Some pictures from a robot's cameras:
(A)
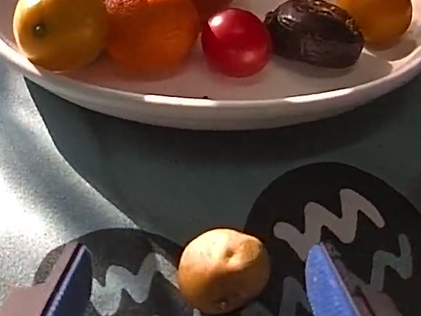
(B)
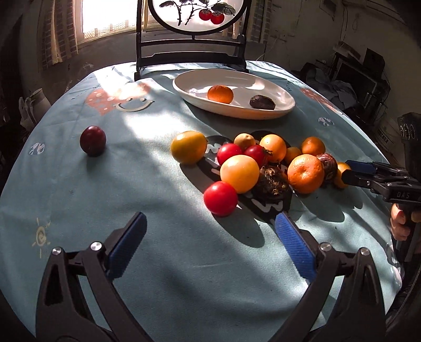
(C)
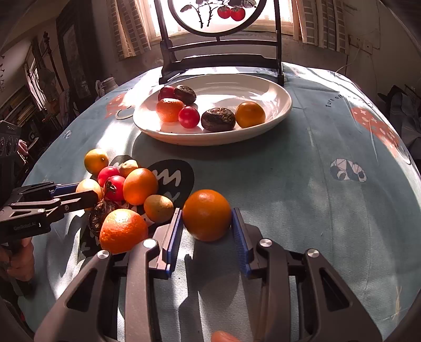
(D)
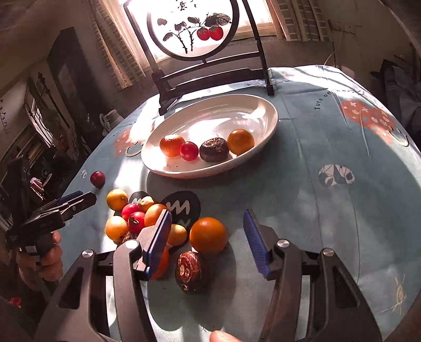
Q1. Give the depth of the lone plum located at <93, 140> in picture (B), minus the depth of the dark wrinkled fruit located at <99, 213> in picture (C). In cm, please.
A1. 3.4

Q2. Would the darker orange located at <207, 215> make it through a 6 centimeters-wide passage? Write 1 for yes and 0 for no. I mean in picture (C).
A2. 1

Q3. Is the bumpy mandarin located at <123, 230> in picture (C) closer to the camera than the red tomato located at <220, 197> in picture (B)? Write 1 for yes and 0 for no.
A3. 1

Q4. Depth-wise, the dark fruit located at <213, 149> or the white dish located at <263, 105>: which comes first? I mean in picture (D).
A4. dark fruit

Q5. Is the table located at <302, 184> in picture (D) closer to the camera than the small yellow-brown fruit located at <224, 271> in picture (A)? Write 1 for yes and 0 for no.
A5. 0

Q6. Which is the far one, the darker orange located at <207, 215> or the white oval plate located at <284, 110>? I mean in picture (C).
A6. white oval plate

